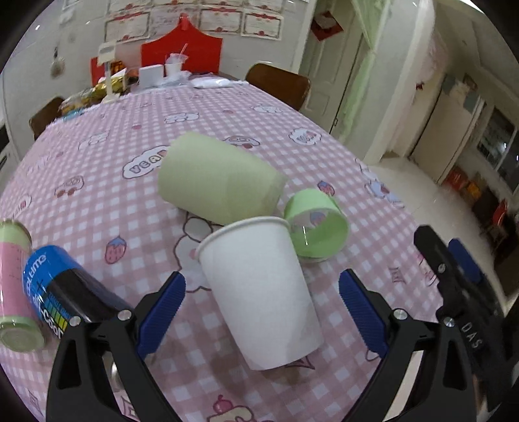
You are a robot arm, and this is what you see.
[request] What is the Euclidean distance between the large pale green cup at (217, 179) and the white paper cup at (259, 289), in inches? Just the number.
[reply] 3.6
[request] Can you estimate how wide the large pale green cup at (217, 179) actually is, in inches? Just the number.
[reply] 2.9
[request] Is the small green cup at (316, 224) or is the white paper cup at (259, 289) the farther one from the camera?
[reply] small green cup
